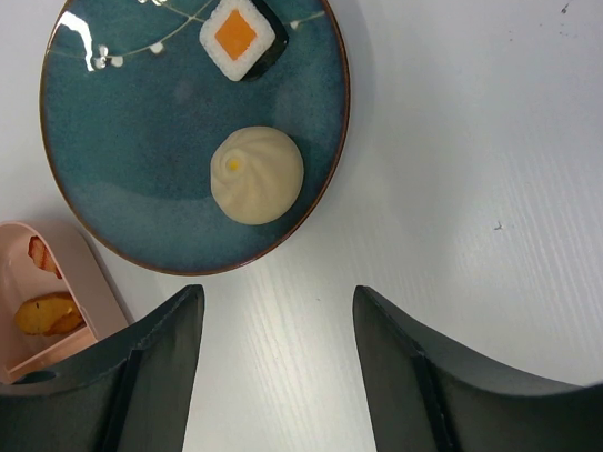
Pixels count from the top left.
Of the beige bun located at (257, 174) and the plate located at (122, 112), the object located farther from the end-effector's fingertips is the plate.
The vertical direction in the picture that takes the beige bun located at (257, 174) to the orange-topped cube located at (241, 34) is up.
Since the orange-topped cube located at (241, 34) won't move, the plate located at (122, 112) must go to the right in the image to meet it.
